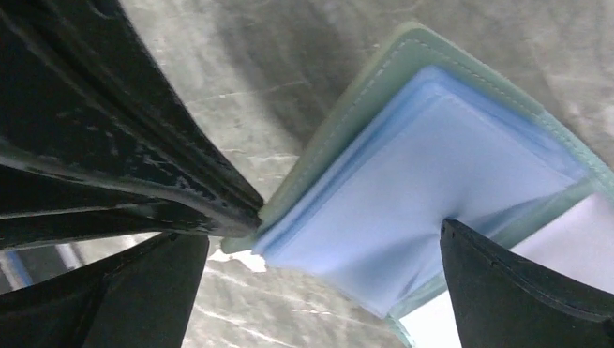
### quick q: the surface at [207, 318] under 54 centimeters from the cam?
yes

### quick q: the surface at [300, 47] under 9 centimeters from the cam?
no

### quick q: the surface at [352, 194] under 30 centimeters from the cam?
yes

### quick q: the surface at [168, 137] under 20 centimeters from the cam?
yes

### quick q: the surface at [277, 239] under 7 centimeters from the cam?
no

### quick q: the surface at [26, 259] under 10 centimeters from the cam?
no

